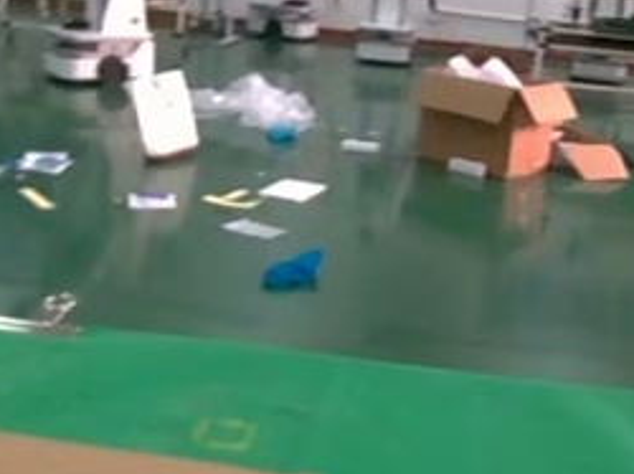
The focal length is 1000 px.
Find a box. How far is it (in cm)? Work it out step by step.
Position in the image: (498, 128)
Endpoints: (423, 116), (553, 134)
Size in the image = √((553 − 423)² + (134 − 116)²) = 131 px
Physical size ≈ 59.9 cm
Depth = focal length × physical size / size in the image = 1000 × 59.9 / 131 = 457.3 cm
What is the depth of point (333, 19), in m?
6.57
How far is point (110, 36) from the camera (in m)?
5.14
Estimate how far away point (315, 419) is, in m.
0.71
